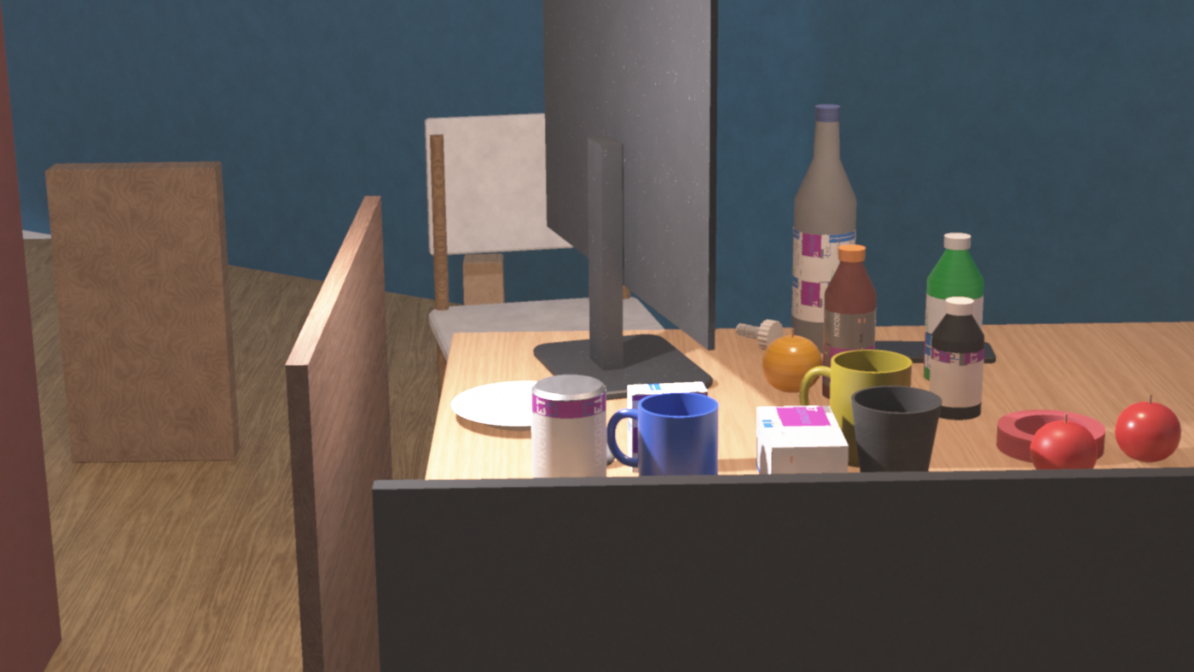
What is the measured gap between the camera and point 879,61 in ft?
15.42

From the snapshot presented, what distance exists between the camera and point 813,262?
228.8 centimetres

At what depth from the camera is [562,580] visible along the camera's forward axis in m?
1.50

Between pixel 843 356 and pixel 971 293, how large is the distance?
27.5cm

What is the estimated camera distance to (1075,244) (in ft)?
14.87

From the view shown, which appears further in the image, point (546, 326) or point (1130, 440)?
point (546, 326)

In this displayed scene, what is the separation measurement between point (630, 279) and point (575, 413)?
1.301 ft

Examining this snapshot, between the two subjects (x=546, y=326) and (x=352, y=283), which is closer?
(x=352, y=283)

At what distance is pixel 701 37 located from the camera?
187.7cm

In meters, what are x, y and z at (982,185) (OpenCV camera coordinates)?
(0.950, -0.371, 4.629)

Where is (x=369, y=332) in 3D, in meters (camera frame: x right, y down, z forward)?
(-0.269, -0.005, 2.219)

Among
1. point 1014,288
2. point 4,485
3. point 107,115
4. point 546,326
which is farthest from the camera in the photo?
point 107,115

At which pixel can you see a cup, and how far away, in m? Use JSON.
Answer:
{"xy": [895, 428], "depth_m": 1.806}

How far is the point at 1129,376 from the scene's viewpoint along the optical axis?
221.4 cm

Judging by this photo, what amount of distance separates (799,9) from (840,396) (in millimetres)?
3020

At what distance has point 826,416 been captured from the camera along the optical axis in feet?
6.17

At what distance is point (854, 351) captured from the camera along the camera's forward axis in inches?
77.38

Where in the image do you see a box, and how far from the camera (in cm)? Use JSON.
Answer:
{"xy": [799, 441], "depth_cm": 181.1}

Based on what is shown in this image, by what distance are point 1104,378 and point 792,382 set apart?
15.00 inches
